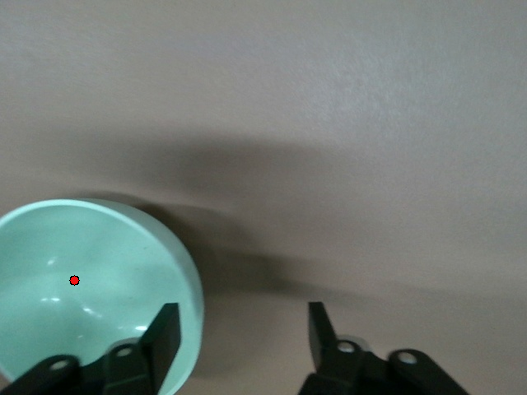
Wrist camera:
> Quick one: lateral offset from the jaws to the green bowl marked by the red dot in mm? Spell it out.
left: one hundred twenty-four millimetres
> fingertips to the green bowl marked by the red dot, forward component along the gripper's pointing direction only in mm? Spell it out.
sixty-two millimetres
